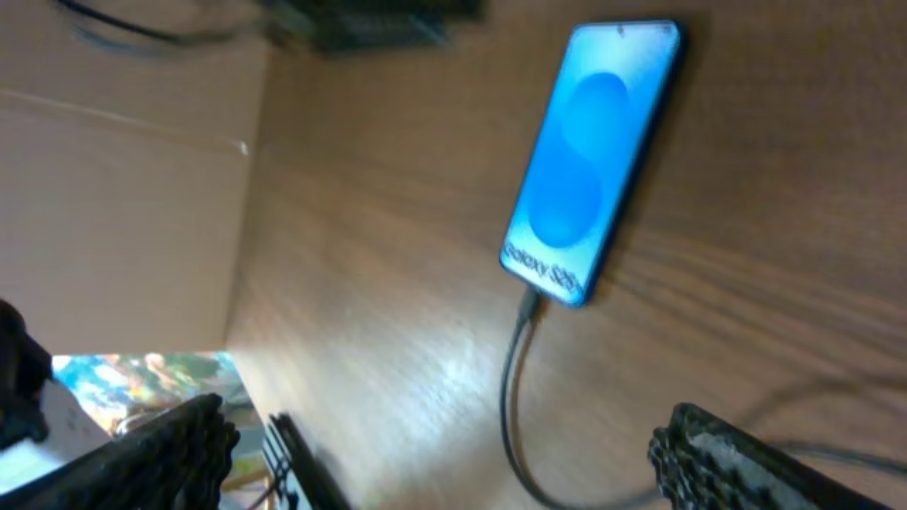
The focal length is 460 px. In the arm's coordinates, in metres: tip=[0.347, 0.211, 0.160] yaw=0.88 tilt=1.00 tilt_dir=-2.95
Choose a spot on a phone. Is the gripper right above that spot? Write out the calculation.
Phone: pixel (621, 57)
Going straight down, the gripper lands at: (745, 368)
Offset right in the image ≈ -0.045 m
Offset up in the image ≈ 0.165 m
Image right, in the arm's axes = (cos(yaw), sin(yaw)) = (cos(0.88), sin(0.88)) = (0.637, 0.771)
Image up, in the arm's axes = (-sin(yaw), cos(yaw)) = (-0.771, 0.637)
Move = offset right × image right + offset up × image up = -0.045 × (0.637, 0.771) + 0.165 × (-0.771, 0.637) = (-0.156, 0.070) m
New position = tip + move = (0.347, 0.211) + (-0.156, 0.070) = (0.191, 0.281) m
Length of the move = √((-0.156)² + 0.070²) = 0.171 m
Lined up (within 0.02 m)? 0.171 ≥ 0.02, so no
